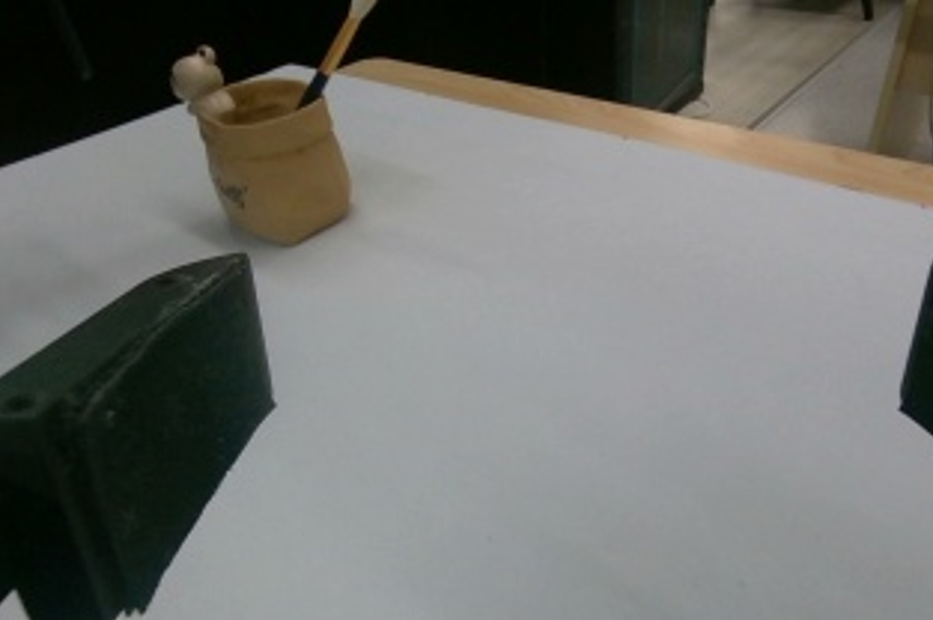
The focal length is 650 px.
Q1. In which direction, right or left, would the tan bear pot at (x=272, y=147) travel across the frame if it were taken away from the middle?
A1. left

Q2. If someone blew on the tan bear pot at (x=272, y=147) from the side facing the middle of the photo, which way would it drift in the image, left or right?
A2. left

